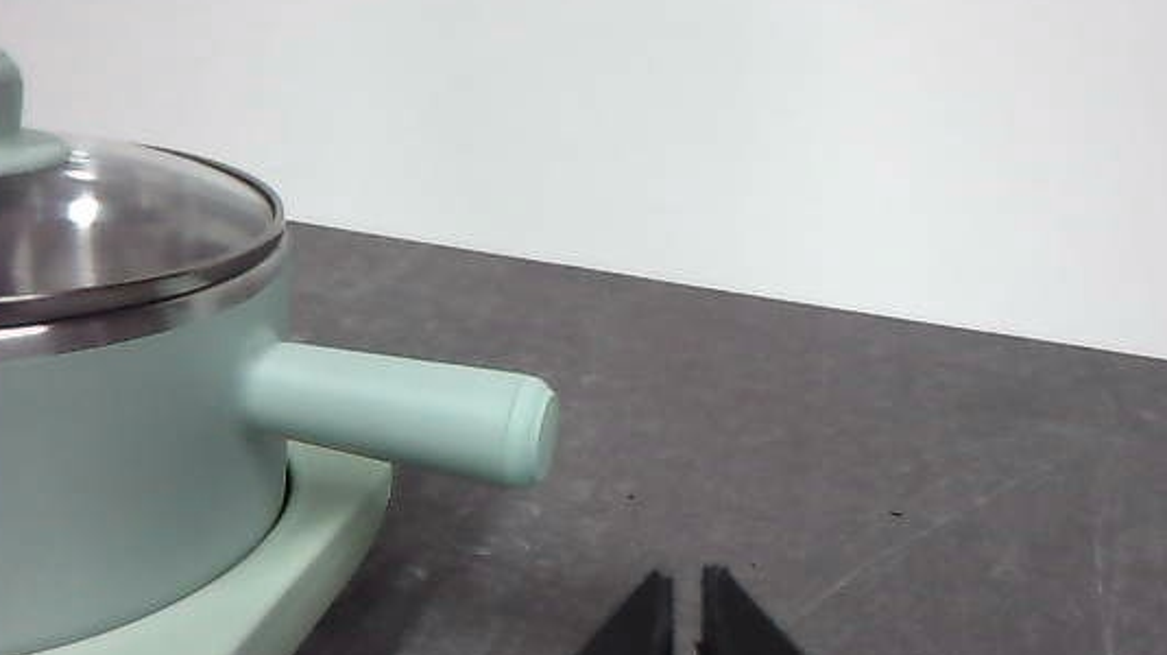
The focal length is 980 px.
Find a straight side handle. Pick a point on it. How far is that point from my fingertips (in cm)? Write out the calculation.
Where the fingertips would meet: pixel (690, 604), depth ~ 12.3 cm
Straight side handle: pixel (406, 411), depth ~ 26.2 cm
Ahead = object depth - fingertip depth = 26.2 - 12.3 = 13.9 cm
Right of the fingertips ~ -7.4 cm
Down from the fingertips ~ -1.8 cm
Distance = sqrt(ahead**2 + right**2 + down**2) = sqrt(13.9**2 + (-7.4)**2 + (-1.8)**2) = 15.8 cm
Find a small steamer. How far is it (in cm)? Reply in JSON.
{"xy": [105, 457], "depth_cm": 23.7}
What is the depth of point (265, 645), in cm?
27.0
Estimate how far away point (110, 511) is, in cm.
24.3
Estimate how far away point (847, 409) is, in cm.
57.2
